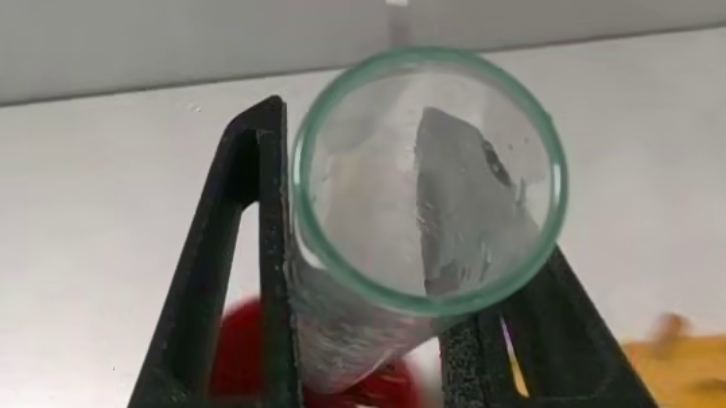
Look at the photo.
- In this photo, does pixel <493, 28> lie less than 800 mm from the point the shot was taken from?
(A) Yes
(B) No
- (A)
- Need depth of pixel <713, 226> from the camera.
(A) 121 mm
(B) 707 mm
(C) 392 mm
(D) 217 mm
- (C)
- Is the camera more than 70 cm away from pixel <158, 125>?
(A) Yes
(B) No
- (B)
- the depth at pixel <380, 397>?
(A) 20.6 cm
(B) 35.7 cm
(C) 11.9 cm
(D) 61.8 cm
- (B)
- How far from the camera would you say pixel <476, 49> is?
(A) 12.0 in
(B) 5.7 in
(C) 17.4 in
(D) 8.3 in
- (C)
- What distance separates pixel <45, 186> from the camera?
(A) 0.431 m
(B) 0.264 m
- (A)
